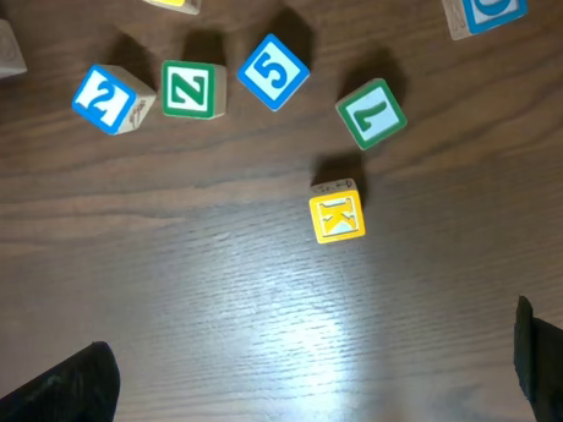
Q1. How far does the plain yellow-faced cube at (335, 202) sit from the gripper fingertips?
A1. 0.153 m

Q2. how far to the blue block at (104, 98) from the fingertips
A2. 0.201 m

